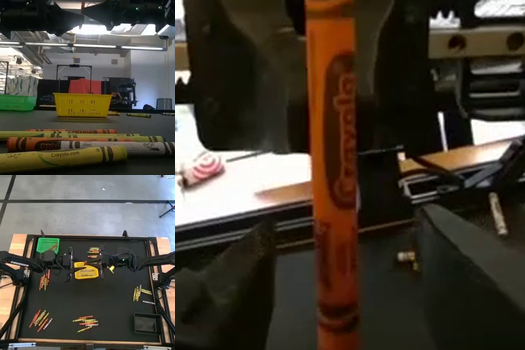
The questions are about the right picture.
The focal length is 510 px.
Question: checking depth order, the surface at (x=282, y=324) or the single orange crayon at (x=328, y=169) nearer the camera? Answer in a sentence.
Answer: The surface at (x=282, y=324) and the single orange crayon at (x=328, y=169) differ in depth, and the closer of them is the single orange crayon at (x=328, y=169).

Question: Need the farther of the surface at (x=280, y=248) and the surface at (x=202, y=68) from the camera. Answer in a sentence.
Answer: Comparing how far the surface at (x=280, y=248) and the surface at (x=202, y=68) are from the camera, the farther is the surface at (x=280, y=248).

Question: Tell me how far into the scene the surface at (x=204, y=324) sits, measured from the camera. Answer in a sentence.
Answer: By my estimate, the surface at (x=204, y=324) is 60 millimeters from the camera.

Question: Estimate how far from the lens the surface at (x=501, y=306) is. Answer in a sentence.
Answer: In camera coordinates, the surface at (x=501, y=306) has a depth of 70 millimeters.

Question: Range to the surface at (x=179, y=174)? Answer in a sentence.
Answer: From where the picture was taken, the surface at (x=179, y=174) is about 3163 millimeters away.

